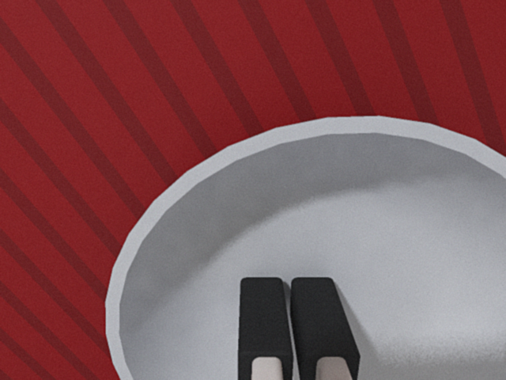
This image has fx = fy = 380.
how much do we translate the arm in the plane at right angles to the fingers to target point (151, 143)
Use centimetres. Answer: 3.3cm to the left, then 4.0cm up
What's the approach-axis offset to point (151, 143) from the fingertips? Use centimetres. Answer: Roughly 0.5cm
you're the gripper. is the bowl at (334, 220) less than 3.9cm from your fingertips? Return a boolean. Answer: True
Is point (43, 272) on the left or right of the gripper as seen in the photo? Answer: Left
How much farther forward along the tool axis is point (9, 305) than the fingertips? Use centimetres. Answer: Roughly 0.8cm
distance left right from fingers to point (9, 305)? Use centimetres. Answer: 7.9cm to the left
In this picture, how far from the camera is point (43, 272)? Use centimetres. Answer: Roughly 10.5cm
